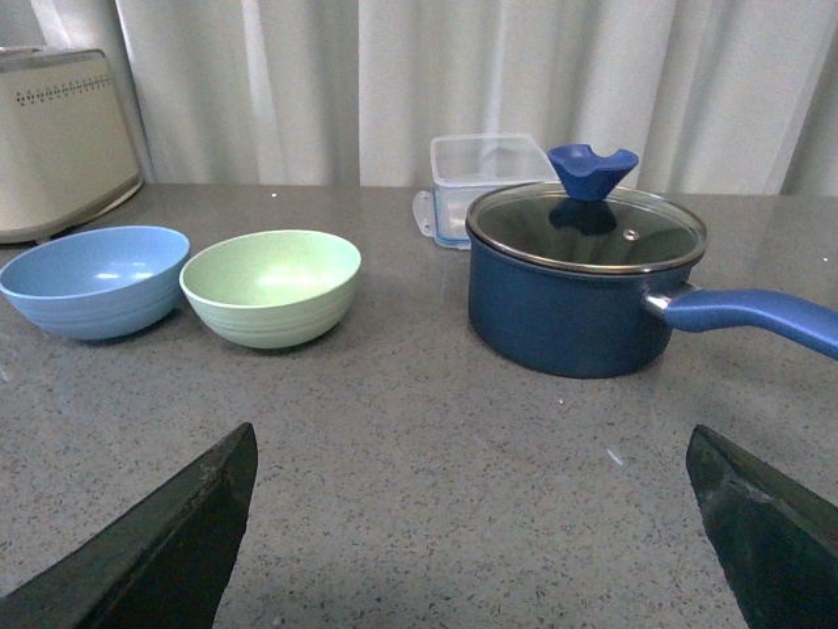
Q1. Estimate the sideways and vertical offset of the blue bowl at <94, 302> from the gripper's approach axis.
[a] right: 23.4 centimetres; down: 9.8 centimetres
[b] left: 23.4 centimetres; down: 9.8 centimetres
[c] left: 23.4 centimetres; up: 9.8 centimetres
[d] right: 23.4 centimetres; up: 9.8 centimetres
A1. b

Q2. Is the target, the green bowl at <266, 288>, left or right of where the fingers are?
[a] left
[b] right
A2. a

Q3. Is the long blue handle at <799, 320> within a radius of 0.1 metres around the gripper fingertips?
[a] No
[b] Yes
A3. a

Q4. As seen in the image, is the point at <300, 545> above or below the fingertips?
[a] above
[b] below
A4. b

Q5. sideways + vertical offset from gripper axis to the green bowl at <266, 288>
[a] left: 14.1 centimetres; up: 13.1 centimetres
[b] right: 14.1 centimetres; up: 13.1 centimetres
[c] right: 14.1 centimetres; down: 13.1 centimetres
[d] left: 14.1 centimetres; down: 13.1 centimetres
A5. d

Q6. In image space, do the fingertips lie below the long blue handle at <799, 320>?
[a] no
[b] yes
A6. b

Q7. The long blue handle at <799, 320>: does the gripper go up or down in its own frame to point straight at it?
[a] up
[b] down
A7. b

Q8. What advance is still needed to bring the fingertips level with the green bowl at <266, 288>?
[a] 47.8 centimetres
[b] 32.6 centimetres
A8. b

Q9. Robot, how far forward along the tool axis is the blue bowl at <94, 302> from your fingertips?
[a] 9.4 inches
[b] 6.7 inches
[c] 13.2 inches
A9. a

